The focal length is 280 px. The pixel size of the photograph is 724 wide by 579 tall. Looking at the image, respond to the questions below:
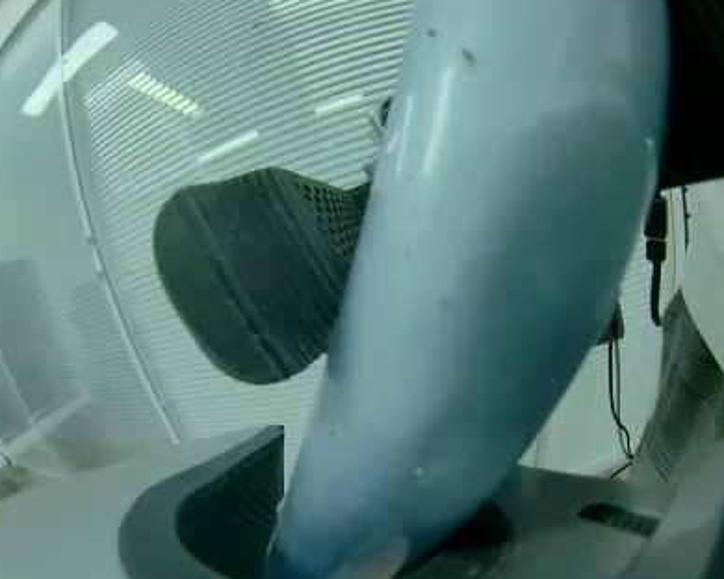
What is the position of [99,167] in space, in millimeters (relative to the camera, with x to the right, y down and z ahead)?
(-778, -383, 581)

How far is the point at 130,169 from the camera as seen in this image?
592mm

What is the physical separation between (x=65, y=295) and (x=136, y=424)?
57.2cm

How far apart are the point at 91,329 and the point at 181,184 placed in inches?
25.50

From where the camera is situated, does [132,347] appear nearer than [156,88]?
No

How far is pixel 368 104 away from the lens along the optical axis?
1.896 feet

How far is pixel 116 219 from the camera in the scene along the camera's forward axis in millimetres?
625

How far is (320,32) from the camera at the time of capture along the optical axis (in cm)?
52.7

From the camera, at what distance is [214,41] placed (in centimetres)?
51.7

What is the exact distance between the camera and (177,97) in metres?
0.552

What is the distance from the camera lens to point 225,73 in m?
0.544

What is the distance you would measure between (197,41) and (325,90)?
1.296 feet

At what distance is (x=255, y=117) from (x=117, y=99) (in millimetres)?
476

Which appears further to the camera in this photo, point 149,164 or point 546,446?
point 546,446

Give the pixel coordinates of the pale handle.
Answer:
(485,225)

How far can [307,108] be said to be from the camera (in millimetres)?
578

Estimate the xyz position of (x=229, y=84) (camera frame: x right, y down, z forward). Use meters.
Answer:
(-0.308, -0.519, 0.553)
